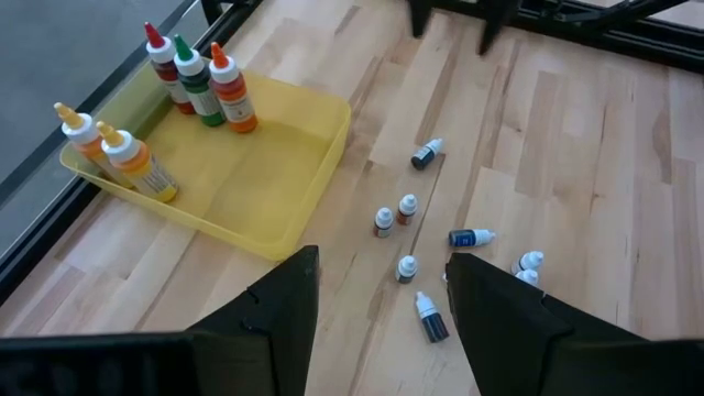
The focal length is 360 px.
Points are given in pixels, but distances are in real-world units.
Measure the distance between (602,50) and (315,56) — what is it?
43.4 centimetres

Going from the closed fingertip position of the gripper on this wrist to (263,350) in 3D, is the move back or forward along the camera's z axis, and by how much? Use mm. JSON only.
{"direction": "back", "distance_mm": 54}

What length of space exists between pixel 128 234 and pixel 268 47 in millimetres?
324

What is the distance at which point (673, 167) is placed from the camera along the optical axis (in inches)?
17.16

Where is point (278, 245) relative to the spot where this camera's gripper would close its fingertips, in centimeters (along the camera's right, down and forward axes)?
(-8.4, 2.4, 23.8)

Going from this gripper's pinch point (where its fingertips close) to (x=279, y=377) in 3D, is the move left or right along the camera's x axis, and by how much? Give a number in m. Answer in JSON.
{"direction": "left", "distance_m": 0.024}

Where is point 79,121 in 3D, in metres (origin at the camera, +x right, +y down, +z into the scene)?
(-0.260, -0.076, 0.333)

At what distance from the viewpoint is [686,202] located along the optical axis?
0.413 meters

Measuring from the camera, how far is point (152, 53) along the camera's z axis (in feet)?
1.264

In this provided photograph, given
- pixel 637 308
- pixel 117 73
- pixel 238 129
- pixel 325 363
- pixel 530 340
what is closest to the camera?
pixel 530 340

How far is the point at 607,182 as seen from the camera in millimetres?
425

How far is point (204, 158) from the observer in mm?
434

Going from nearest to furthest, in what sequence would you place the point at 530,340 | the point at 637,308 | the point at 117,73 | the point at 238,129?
the point at 530,340
the point at 637,308
the point at 238,129
the point at 117,73

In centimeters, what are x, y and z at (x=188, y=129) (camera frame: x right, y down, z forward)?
(-21.3, -9.3, 45.4)

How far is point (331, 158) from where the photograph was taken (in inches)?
15.43

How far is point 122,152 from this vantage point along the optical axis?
326 mm

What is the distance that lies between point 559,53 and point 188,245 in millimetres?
576

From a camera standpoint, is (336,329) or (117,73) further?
(117,73)

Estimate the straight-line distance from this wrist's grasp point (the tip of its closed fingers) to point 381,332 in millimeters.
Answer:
257

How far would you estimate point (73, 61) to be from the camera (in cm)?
174.1

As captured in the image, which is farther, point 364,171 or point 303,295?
point 364,171

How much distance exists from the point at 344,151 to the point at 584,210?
11.35 inches

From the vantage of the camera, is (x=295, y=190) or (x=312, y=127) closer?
(x=295, y=190)

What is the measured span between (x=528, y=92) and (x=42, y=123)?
1945mm

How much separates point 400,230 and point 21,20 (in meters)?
2.533

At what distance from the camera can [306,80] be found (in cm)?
49.7

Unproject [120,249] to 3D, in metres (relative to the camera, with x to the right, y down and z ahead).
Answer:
(-0.251, 0.051, 0.378)
